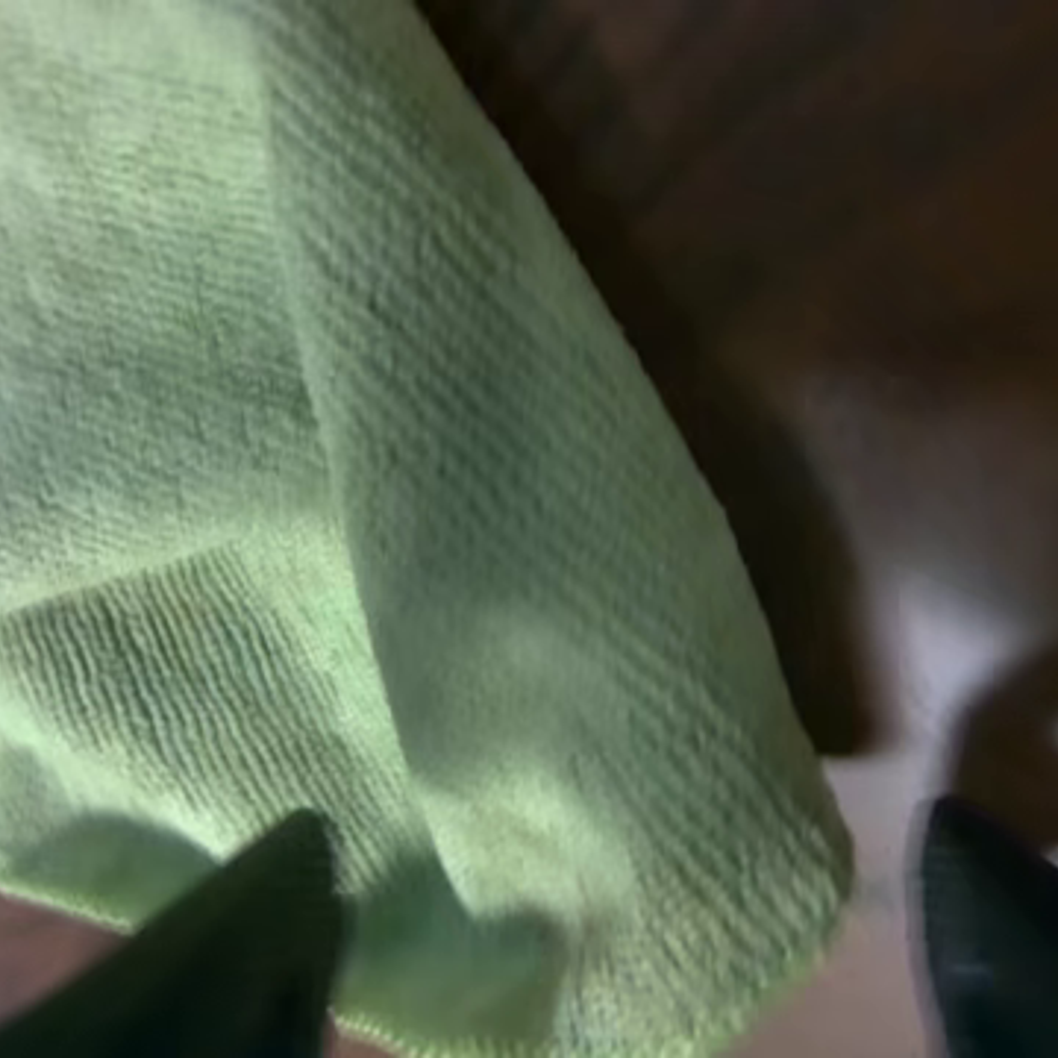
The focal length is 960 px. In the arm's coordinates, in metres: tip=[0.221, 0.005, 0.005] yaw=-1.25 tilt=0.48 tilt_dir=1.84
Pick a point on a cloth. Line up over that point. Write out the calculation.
Cloth: at (201, 530)
Where the gripper would land: (609, 871)
Error right in the picture ≈ -0.072 m
Error up in the picture ≈ 0.017 m
Picture right, in the arm's axes = (cos(yaw), sin(yaw)) = (cos(-1.25), sin(-1.25)) = (0.315, -0.949)
Picture up, in the arm's axes = (-sin(yaw), cos(yaw)) = (0.949, 0.315)
Move = error right × picture right + error up × picture up = -0.072 × (0.315, -0.949) + 0.017 × (0.949, 0.315) = (-0.007, 0.074) m
Goal = tip + move = (0.221, 0.005) + (-0.007, 0.074) = (0.214, 0.079) m
Distance to move = √((-0.007)² + 0.074²) = 0.074 m
Already lined up (within 0.02 m)? 0.074 ≥ 0.02, so no
